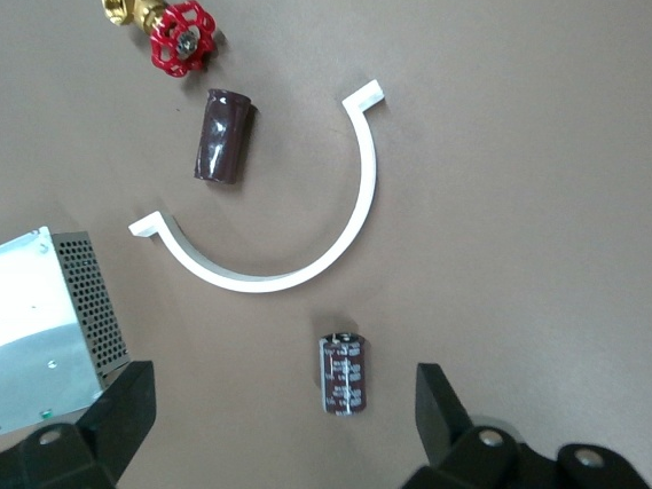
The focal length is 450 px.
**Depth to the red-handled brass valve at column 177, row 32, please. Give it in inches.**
Approx. 11.1in

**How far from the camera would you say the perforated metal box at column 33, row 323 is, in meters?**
Approx. 0.314m

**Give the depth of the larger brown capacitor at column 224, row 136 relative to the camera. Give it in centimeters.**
Approx. 29.9cm

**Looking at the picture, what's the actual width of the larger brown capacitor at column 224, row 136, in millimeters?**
Approx. 27mm

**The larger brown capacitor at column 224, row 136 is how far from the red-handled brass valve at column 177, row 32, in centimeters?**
Approx. 7.1cm

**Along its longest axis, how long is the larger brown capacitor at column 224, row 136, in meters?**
Approx. 0.061m

